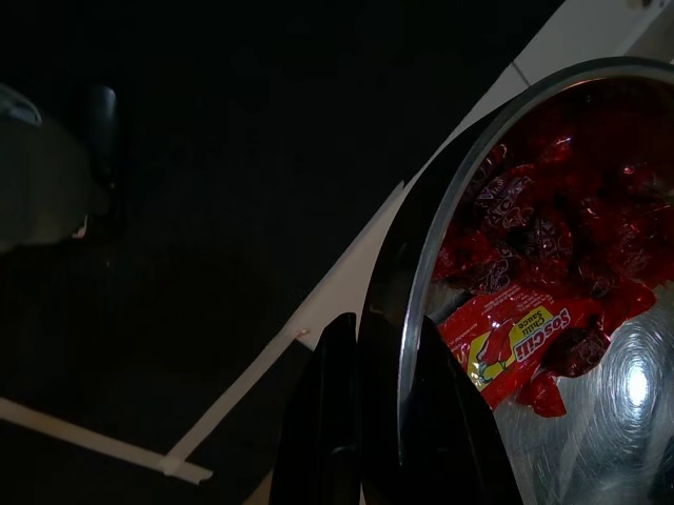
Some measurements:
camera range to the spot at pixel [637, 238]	0.175 m
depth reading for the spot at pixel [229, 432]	0.706 m
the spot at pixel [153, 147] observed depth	0.553 m
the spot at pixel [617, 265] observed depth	0.172 m
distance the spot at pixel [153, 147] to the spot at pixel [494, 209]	0.522 m
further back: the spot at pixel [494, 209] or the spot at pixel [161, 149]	The spot at pixel [161, 149]
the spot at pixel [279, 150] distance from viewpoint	0.595 m
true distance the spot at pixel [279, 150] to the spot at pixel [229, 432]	0.467 m
